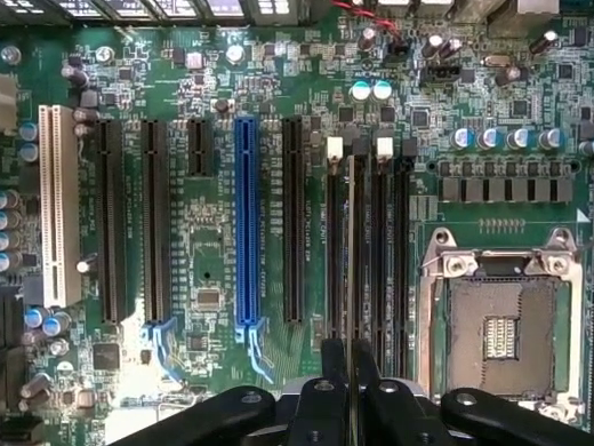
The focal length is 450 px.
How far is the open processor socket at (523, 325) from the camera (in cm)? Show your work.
True span: about 7.7 cm
Edge pixels: (418, 325), (583, 325)
Span in pixels = 583 - 418 = 165 px
Depth = focal length * true span / span in pixels = 450 * 7.7 / 165 = 21.0 cm
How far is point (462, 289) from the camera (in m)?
0.205
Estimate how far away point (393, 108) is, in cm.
20.3
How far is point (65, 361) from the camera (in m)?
0.207
